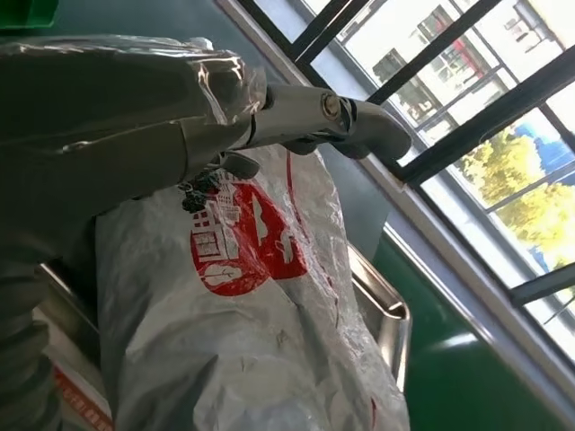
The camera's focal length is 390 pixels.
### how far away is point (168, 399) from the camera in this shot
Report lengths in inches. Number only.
4.9

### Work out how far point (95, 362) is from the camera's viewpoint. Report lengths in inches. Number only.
6.2

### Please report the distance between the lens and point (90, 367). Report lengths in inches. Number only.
6.2

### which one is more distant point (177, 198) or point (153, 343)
point (177, 198)

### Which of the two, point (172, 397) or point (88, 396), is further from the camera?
point (88, 396)

